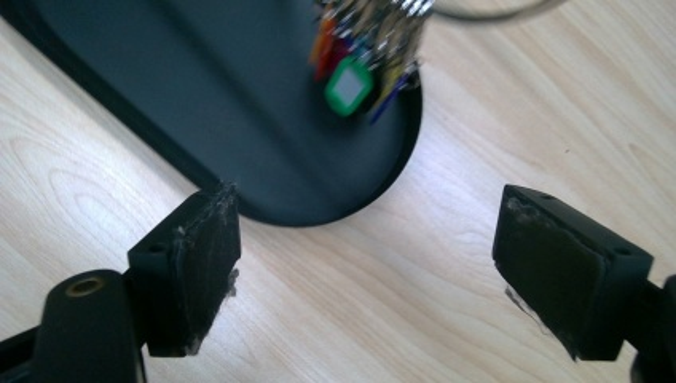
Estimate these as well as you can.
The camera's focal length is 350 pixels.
(1) The spot at pixel column 651, row 88 is how far from the camera?
(1) 0.129 m (2) 0.265 m
Solution: 2
(2) Along the viewing direction, how far away is the spot at pixel column 201, row 131?
(1) 0.479 m (2) 1.034 m (3) 0.221 m
Solution: 3
(3) How far is the spot at pixel column 169, row 329 from where the picture was taken?
(1) 0.016 m (2) 0.065 m (3) 0.041 m (4) 0.025 m
Solution: 2
(4) Find the depth of the spot at pixel column 149, row 104.
(1) 0.125 m (2) 0.386 m (3) 0.219 m (4) 0.071 m
Solution: 3
